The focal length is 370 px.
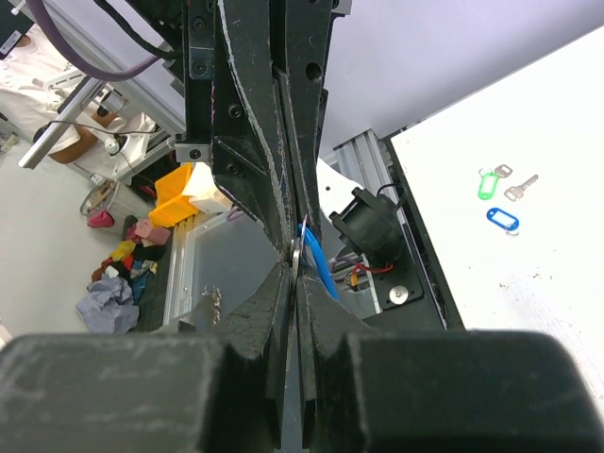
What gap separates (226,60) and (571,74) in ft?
2.165

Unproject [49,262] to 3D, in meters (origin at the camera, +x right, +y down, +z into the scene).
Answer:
(-1.525, 0.229, 2.239)

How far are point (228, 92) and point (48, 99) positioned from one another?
1234 millimetres

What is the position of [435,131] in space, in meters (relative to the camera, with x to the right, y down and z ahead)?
(0.252, -0.174, 0.689)

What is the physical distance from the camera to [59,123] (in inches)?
29.87

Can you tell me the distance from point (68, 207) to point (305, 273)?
9.413 ft

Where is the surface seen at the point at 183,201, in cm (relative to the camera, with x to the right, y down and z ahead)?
(-29.8, -6.1, 94.9)

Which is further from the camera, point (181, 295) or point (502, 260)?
point (181, 295)

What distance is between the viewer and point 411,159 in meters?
0.691

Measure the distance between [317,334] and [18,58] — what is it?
56.79 inches

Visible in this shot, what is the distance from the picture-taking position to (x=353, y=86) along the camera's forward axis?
0.713 meters

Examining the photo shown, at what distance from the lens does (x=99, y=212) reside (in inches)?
99.23

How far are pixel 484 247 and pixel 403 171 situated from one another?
21.5 centimetres

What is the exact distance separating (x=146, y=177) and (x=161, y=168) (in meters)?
0.079

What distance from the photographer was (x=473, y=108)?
2.189 ft

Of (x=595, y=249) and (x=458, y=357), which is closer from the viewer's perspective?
(x=458, y=357)

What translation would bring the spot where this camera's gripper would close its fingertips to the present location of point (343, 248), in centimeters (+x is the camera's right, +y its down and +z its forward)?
(8.2, 2.3, 52.0)

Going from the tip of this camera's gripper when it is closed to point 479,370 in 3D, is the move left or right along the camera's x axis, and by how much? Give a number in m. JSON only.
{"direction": "right", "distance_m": 0.018}

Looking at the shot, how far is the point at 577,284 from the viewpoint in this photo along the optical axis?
1.482ft

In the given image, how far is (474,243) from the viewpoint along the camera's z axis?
54.8 cm

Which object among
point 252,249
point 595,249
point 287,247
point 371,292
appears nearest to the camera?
point 287,247

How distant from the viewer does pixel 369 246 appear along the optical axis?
51.5 cm

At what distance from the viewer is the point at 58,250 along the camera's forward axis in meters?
2.325

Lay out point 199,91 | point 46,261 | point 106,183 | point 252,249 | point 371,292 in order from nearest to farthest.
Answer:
point 199,91
point 371,292
point 252,249
point 46,261
point 106,183

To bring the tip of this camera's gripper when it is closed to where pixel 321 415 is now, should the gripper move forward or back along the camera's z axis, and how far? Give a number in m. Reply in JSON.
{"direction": "back", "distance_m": 0.092}

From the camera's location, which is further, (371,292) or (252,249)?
(252,249)

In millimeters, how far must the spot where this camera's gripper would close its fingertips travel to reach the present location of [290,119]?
62
